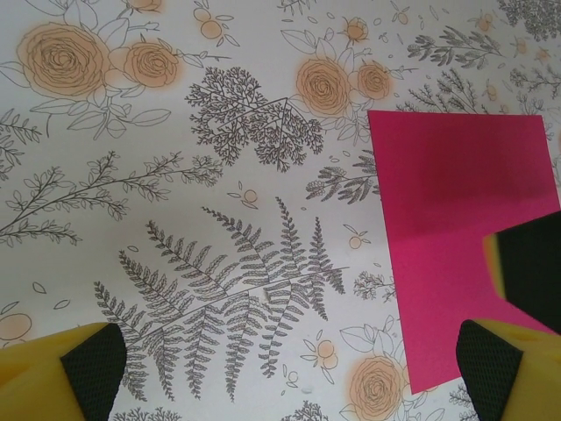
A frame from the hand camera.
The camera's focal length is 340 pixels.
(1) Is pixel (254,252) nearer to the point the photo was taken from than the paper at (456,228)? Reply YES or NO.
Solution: YES
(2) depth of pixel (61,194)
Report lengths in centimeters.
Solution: approx. 16.3 centimeters
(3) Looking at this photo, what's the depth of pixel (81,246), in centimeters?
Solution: approx. 16.3 centimeters
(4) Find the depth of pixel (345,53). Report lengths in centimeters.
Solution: approx. 23.6 centimeters
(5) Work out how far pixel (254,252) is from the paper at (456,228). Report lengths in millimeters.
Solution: approx. 154 millimeters
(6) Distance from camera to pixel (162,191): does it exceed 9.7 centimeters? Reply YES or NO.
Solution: YES
